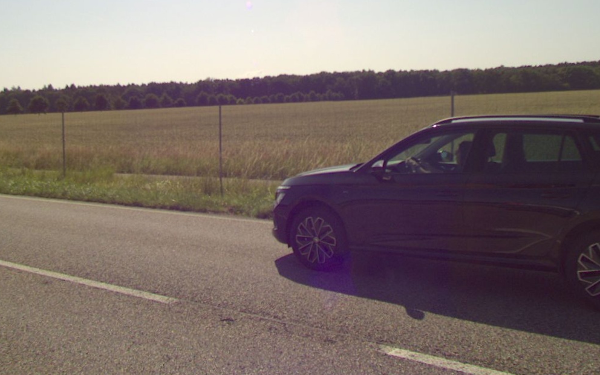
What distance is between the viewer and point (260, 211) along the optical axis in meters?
11.0

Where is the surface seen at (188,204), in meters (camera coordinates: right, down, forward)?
(-2.30, 0.33, 12.34)

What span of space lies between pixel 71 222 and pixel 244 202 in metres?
3.30

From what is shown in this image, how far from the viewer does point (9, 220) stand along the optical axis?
11293mm

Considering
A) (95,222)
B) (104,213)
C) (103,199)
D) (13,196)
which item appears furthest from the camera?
(13,196)

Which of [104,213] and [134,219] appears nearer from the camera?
[134,219]

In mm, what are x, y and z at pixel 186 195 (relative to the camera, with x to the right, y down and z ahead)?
(-2463, 156, 12940)

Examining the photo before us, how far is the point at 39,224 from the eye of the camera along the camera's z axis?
34.9 ft

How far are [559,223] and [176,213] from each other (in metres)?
7.28

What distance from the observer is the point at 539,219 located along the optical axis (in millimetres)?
5137

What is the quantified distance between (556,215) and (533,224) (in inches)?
7.9

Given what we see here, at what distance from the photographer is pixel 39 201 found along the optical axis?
43.2 ft

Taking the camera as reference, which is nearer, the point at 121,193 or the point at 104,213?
the point at 104,213

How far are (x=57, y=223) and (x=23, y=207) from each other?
2.90 metres

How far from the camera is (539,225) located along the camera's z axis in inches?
205

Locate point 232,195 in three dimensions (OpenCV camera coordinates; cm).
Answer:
(-145, 14, 1280)

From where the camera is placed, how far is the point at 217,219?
10368 mm

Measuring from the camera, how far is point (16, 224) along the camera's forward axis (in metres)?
10.8

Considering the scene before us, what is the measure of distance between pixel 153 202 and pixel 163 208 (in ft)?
1.72

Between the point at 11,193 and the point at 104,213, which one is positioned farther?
the point at 11,193

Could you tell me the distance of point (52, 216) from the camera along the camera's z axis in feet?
37.8

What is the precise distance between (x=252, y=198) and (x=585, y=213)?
806 centimetres

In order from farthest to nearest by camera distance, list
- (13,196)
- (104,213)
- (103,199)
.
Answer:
(13,196), (103,199), (104,213)
